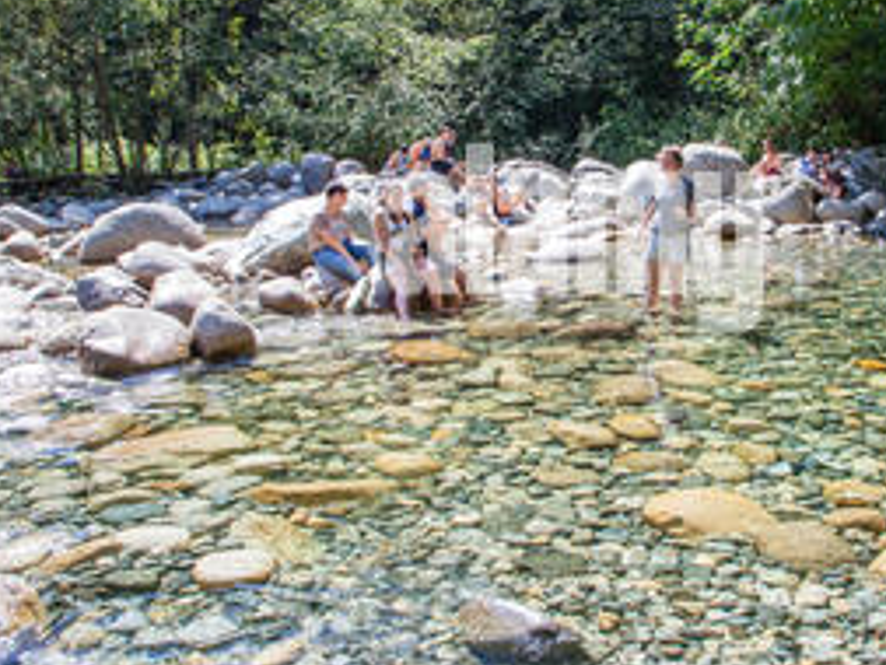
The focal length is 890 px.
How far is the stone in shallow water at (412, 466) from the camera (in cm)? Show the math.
Opposite edges: (373, 465), (442, 465)
True size ≈ 36.4 cm
Size in the image = 442 − 373 = 69 px
Distance = focal length × true size / size in the image = 890 × 36.4 / 69 = 469.5 cm
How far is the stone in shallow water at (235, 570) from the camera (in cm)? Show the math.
Opposite edges: (191, 574), (278, 562)
True size ≈ 34.5 cm
Size in the image = √((278 − 191)² + (574 − 562)²) = 88 px
Distance = focal length × true size / size in the image = 890 × 34.5 / 88 = 348.9 cm
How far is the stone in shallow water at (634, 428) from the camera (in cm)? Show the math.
Opposite edges: (607, 424), (662, 426)
True size ≈ 32.1 cm
Size in the image = √((662 − 607)² + (426 − 424)²) = 55 px
Distance = focal length × true size / size in the image = 890 × 32.1 / 55 = 519.4 cm
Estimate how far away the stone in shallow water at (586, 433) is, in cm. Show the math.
Opposite edges: (547, 430), (617, 437)
True size ≈ 39.8 cm
Size in the image = √((617 − 547)² + (437 − 430)²) = 70 px
Distance = focal length × true size / size in the image = 890 × 39.8 / 70 = 506.0 cm
